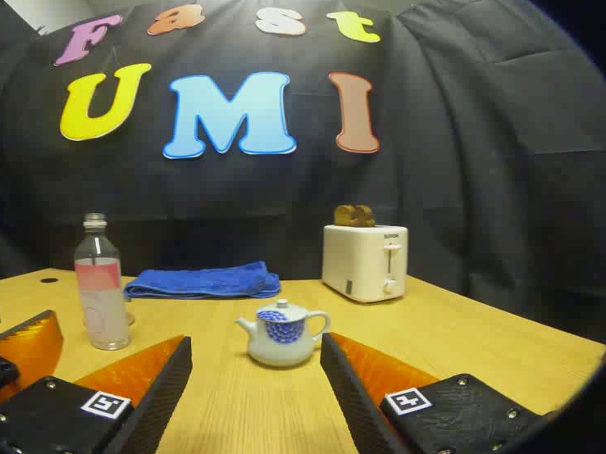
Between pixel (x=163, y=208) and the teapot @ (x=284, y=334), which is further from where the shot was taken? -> pixel (x=163, y=208)
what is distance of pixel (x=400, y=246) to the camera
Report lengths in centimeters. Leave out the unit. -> 47.2
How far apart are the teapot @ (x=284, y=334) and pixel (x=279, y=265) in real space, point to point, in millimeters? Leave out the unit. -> 426
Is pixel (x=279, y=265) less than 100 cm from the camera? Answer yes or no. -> Yes.
